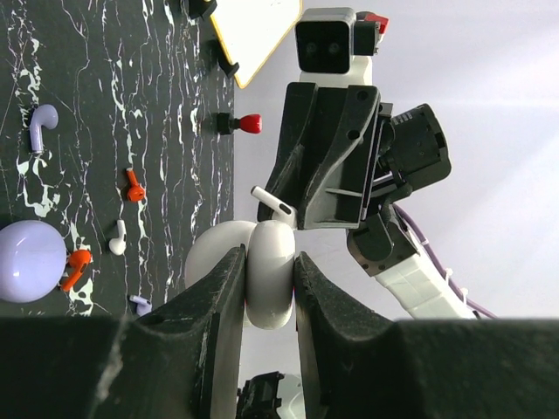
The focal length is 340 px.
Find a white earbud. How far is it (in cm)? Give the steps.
Pixel: (117, 244)
Edges: (114, 253), (125, 225)
Apparent span = sqrt((125 - 114)^2 + (253 - 225)^2) = 30 px
Physical span: about 2.7 cm
Distance = focal length * physical span / apparent span = 340 * 2.7 / 30 = 30.6 cm
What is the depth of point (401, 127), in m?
0.308
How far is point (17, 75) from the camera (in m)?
0.208
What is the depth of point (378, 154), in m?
0.313
